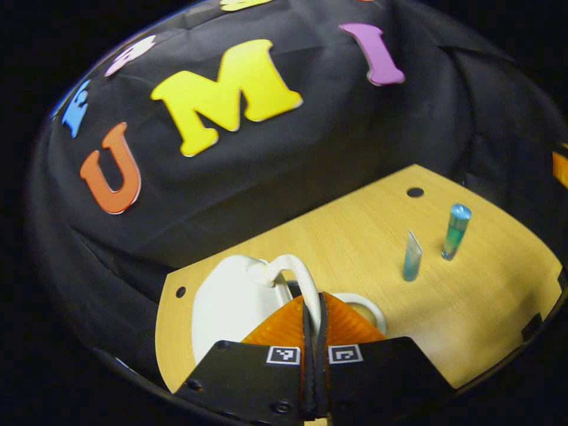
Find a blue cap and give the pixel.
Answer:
(460, 212)

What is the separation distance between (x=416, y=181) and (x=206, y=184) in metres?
0.605

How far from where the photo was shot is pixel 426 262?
0.251 metres

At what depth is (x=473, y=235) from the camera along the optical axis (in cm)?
22.3

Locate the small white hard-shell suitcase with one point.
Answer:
(228, 307)

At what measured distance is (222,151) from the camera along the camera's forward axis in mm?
496

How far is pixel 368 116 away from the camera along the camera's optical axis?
0.474m

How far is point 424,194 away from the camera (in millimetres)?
366

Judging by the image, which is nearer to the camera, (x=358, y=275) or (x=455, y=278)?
(x=455, y=278)

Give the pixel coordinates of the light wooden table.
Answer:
[470,307]

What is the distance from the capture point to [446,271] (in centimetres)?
21.3

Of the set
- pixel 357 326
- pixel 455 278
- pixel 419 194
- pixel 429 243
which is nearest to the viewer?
pixel 357 326

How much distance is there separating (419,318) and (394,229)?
0.711ft

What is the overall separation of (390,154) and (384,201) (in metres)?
0.267

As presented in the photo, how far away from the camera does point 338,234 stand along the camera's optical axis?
41.4 cm

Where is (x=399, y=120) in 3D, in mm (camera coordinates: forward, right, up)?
(478, 369, 359)

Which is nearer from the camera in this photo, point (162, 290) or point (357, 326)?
point (357, 326)

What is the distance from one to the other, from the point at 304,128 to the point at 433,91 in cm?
46.6

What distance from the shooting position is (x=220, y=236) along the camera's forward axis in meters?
0.632

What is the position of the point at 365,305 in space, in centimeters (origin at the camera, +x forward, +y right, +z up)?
(24.2, 12.1, -16.4)
